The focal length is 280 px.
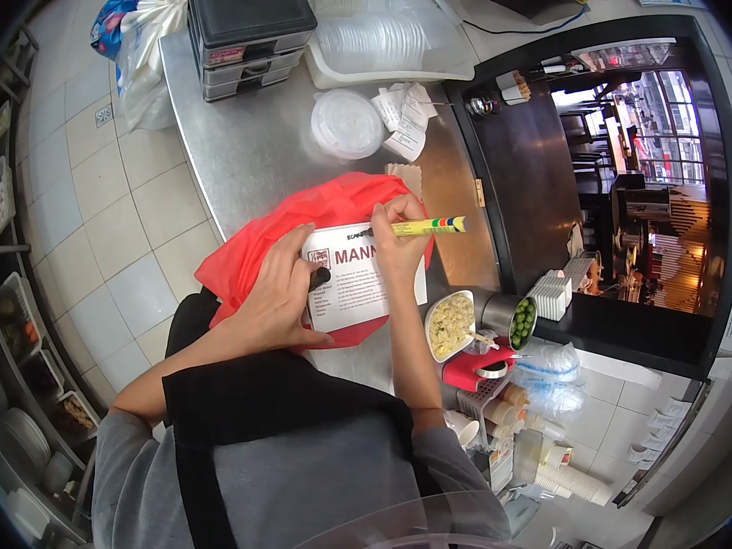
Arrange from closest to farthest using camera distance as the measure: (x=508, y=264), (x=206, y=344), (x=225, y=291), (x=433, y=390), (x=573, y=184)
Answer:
(x=206, y=344) → (x=225, y=291) → (x=433, y=390) → (x=508, y=264) → (x=573, y=184)

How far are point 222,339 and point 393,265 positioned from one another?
20.5 cm

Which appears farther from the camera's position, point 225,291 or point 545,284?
point 545,284

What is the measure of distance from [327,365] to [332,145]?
1.318ft

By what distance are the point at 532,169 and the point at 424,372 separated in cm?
78.5

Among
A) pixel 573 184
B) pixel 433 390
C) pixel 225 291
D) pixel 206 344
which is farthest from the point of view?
pixel 573 184

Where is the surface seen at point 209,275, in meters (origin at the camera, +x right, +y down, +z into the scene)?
(-0.211, 0.000, 0.338)

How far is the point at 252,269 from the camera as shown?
34.9 centimetres

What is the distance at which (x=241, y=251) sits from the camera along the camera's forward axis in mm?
354

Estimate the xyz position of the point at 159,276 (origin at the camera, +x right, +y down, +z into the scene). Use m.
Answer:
(-0.939, 0.005, 1.025)

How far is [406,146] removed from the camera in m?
0.524

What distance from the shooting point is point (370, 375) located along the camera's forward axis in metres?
0.592

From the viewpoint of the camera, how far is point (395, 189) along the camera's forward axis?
40.7 centimetres

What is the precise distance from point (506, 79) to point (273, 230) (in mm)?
786

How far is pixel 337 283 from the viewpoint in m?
0.339

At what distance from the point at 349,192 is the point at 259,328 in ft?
0.769

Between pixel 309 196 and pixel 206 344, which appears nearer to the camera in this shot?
pixel 206 344

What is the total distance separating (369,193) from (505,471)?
50.87 inches

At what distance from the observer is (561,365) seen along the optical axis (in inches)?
24.28

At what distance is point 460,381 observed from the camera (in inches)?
25.52

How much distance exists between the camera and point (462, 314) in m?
0.603

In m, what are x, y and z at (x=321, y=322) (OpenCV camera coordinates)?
(-0.055, 0.058, 0.338)
